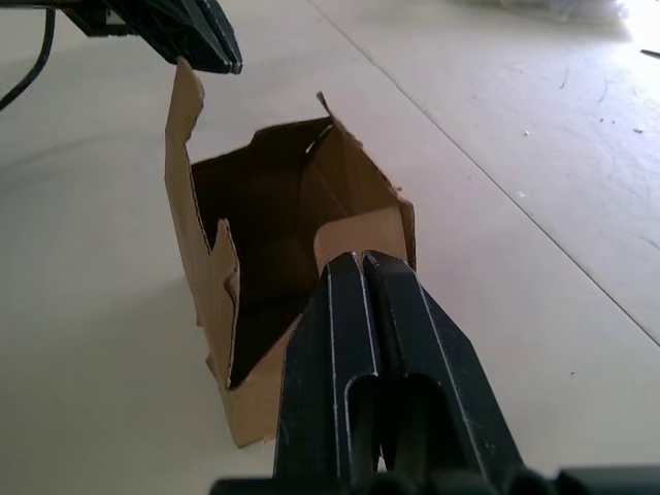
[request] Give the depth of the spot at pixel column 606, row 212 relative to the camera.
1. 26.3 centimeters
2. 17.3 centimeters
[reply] 1. 26.3 centimeters
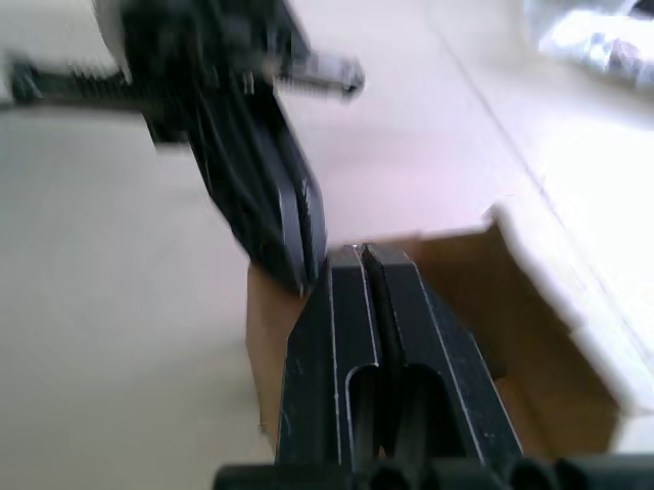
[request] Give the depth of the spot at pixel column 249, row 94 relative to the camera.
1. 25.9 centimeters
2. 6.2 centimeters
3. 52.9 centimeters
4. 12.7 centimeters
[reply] 4. 12.7 centimeters
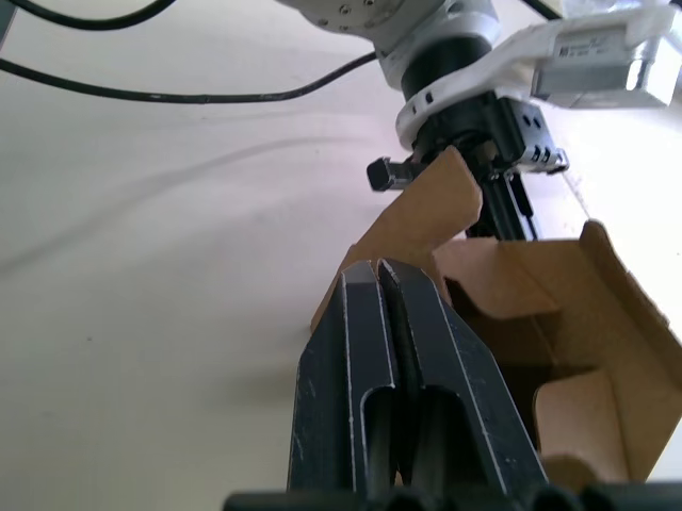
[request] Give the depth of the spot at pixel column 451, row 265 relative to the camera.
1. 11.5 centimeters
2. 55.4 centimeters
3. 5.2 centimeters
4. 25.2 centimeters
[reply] 1. 11.5 centimeters
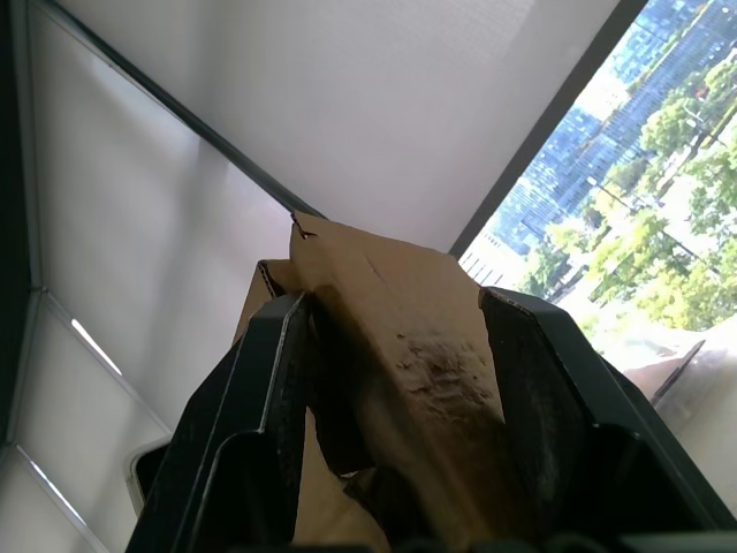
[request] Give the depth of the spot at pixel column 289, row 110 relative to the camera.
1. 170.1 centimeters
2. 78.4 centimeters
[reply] 2. 78.4 centimeters
